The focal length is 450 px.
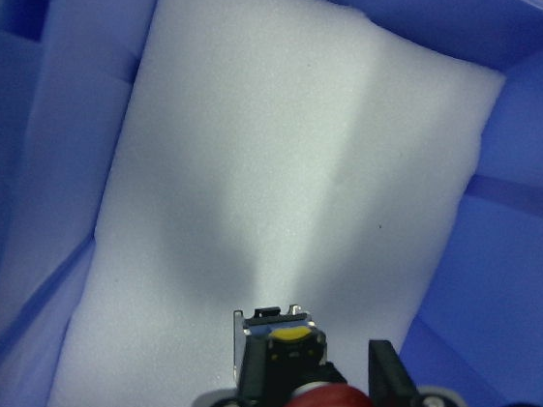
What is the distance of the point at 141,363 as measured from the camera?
222 millimetres

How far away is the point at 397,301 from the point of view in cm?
24.0

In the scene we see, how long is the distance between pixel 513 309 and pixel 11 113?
0.628 feet

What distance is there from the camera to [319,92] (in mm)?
212

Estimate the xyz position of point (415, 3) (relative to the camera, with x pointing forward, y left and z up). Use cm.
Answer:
(19.8, -6.4, 8.9)

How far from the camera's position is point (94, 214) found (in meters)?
0.195

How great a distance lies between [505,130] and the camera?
0.218 metres

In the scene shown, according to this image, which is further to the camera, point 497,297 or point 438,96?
point 438,96

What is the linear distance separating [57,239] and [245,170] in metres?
0.092

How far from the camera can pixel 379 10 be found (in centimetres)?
20.6

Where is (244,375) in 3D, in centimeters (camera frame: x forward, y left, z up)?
(13.3, 0.8, -5.1)

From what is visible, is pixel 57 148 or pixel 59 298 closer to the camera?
pixel 57 148

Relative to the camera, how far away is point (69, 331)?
212 mm

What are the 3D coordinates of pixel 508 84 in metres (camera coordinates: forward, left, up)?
(0.223, -0.120, 0.060)

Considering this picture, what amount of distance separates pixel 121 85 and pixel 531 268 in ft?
0.592

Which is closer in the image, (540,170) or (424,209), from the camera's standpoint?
(540,170)

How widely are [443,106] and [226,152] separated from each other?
11.1 cm

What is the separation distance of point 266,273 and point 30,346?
0.366ft

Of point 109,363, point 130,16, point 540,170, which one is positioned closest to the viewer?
point 130,16

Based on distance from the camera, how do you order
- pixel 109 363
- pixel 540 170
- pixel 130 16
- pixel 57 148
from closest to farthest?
pixel 57 148 → pixel 130 16 → pixel 540 170 → pixel 109 363

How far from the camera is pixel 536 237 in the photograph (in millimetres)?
185

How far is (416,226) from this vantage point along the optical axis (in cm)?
23.3

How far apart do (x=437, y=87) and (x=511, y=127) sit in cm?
4.0
